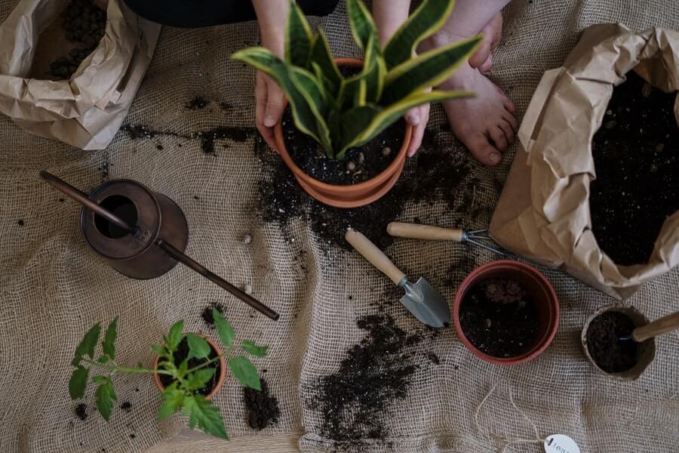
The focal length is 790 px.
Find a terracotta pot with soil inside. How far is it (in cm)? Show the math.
Location: (348, 171)
Edges: (279, 153), (403, 164)
Size in the image = sqrt((403 - 279)**2 + (164 - 153)**2) = 124 px
Actual size ~ 16.7 cm
Depth = focal length * actual size / size in the image = 790 * 16.7 / 124 = 106.4 cm
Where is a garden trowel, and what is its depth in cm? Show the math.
Location: (413, 291)
Edges: (347, 231), (448, 323)
Size in the image = sqrt((448 - 347)**2 + (323 - 231)**2) = 137 px
Actual size ~ 20.2 cm
Depth = focal length * actual size / size in the image = 790 * 20.2 / 137 = 116.5 cm
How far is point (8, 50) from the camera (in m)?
1.150
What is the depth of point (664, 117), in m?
1.119
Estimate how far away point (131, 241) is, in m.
1.109
